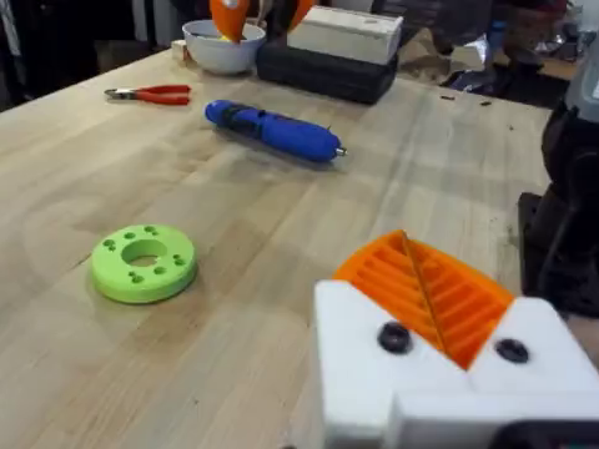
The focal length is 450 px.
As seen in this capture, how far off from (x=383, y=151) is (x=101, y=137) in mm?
387

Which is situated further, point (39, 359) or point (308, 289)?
point (308, 289)

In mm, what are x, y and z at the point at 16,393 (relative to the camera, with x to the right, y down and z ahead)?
(-187, 112, 297)

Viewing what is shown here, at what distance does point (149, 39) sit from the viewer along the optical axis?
245.5cm

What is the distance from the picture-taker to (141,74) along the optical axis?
2.667 feet

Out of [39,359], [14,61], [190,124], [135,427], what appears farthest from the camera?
[14,61]

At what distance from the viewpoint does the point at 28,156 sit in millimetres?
544

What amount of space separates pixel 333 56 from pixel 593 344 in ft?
1.998

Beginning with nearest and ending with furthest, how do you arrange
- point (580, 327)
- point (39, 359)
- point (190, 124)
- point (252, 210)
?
point (39, 359) < point (580, 327) < point (252, 210) < point (190, 124)

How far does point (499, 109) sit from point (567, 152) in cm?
50.1

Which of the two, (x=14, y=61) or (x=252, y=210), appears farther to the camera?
(x=14, y=61)

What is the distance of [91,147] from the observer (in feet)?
1.892

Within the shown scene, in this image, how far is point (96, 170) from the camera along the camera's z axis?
1.757 ft

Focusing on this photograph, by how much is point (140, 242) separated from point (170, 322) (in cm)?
8.8

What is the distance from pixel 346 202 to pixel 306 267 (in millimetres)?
130

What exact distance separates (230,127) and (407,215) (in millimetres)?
281

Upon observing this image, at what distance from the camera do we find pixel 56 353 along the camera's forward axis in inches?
12.80

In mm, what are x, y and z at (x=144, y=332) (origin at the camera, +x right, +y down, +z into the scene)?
(-120, 83, 349)

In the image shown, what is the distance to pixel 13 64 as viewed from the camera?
2.251 metres

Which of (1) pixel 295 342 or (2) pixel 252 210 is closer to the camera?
(1) pixel 295 342

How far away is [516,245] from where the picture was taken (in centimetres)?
49.6

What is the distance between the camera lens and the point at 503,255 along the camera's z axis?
0.481 m

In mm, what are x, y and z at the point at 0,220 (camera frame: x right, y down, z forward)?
(-293, -4, 442)
